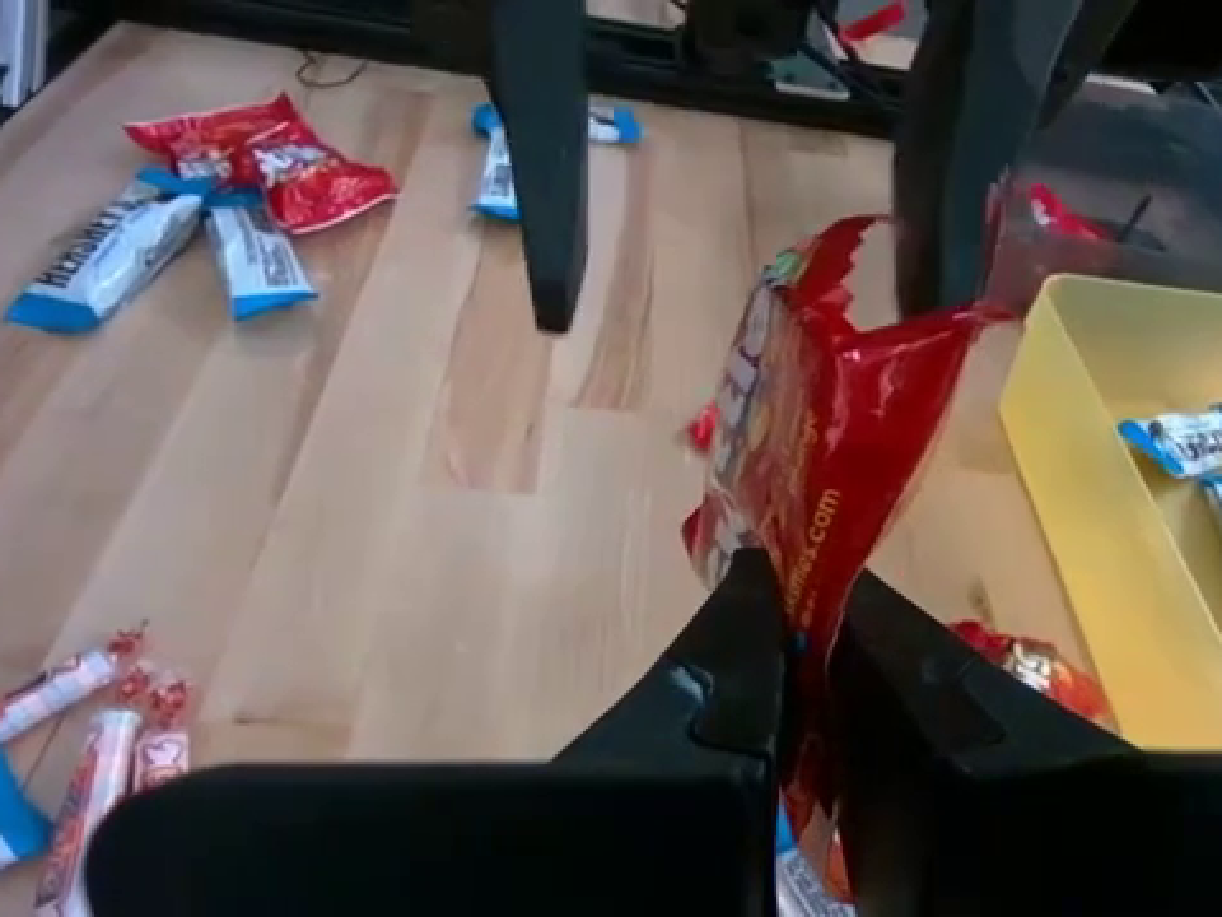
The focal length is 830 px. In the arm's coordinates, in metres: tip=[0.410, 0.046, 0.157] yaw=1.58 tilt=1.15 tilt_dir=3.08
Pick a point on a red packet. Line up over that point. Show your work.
Red packet: at (800, 510)
Where the gripper would land: (811, 595)
Gap right in the image ≈ -0.007 m
Gap up in the image ≈ -0.009 m, after correcting for the viewing angle (in raw pixels, the point is above the landing spot)
Image right, in the arm's axes = (cos(yaw), sin(yaw)) = (cos(1.58), sin(1.58)) = (-0.009, 1.000)
Image up, in the arm's axes = (-sin(yaw), cos(yaw)) = (-1.000, -0.009)
Move = gap right × image right + gap up × image up = -0.007 × (-0.009, 1.000) + (-0.009) × (-1.000, -0.009) = (0.009, -0.007) m
Goal = tip + move = (0.410, 0.046) + (0.009, -0.007) = (0.419, 0.039) m
Length of the move = √(0.009² + (-0.007)²) = 0.011 m
Already lined up (within 0.02 m)? 0.011 < 0.02, so yes
